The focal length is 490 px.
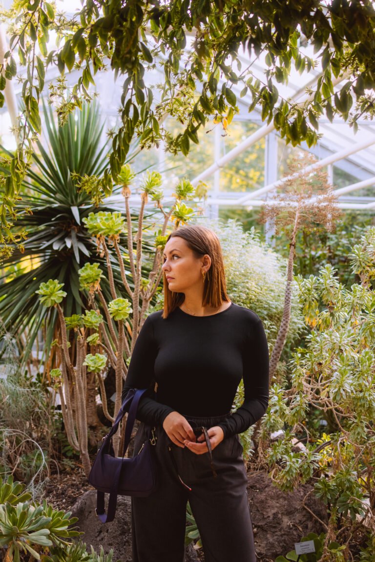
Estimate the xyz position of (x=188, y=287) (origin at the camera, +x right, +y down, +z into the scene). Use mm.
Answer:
(4, 23, 1723)

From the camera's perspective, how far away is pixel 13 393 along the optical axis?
3363 mm

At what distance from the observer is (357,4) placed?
1.01m

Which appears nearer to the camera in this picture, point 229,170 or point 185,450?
point 185,450

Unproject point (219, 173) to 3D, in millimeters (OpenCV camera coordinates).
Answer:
(606, -2008, 9156)

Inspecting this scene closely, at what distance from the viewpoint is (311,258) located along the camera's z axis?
7039 mm

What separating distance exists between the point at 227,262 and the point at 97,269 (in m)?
1.88

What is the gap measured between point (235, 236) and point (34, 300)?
6.80 feet

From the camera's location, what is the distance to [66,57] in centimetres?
109

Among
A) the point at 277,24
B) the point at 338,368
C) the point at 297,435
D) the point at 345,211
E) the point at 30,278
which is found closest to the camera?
the point at 277,24

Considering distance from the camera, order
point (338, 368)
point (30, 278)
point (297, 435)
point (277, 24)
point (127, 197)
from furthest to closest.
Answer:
point (297, 435)
point (30, 278)
point (127, 197)
point (338, 368)
point (277, 24)

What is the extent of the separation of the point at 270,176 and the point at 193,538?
7.26 m

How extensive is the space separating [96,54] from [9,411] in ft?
8.53

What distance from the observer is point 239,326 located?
170 cm

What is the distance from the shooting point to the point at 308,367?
8.17 ft

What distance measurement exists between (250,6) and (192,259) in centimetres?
82

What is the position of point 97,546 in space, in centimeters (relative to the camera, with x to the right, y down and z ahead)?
(-46, 134, 249)

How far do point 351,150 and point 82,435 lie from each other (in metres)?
3.98

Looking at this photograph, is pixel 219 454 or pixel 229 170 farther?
pixel 229 170

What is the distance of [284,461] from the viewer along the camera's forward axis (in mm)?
2498

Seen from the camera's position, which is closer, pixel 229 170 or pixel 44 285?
pixel 44 285

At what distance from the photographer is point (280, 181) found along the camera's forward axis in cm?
527

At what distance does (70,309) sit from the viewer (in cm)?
348
